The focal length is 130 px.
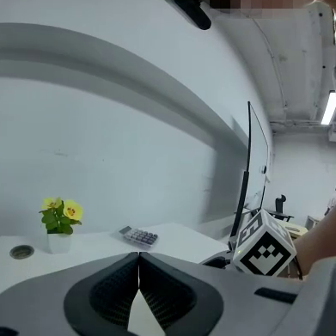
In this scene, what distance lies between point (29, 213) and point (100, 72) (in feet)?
2.247

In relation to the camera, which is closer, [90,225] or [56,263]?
[56,263]

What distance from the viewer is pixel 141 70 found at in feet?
1.767

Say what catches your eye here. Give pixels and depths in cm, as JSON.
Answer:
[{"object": "monitor", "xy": [253, 181], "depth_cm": 110.2}]

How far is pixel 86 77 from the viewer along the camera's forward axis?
0.445 m

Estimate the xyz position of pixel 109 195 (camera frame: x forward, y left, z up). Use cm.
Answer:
(53.8, 26.4, -12.3)

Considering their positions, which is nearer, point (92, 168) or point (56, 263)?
point (56, 263)

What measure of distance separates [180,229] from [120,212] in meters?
0.331

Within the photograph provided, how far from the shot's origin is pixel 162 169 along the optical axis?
0.757 m

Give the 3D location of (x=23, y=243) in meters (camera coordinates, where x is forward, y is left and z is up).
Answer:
(0.181, 0.397, -0.206)

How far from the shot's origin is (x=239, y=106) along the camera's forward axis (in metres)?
1.289

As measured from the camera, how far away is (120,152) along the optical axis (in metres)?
0.574

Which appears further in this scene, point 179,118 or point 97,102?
point 179,118

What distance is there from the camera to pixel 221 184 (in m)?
1.344

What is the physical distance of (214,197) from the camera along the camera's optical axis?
1262 millimetres

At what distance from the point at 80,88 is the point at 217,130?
1058mm

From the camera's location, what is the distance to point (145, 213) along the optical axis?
68.9 centimetres

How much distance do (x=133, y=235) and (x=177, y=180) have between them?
51.4 centimetres
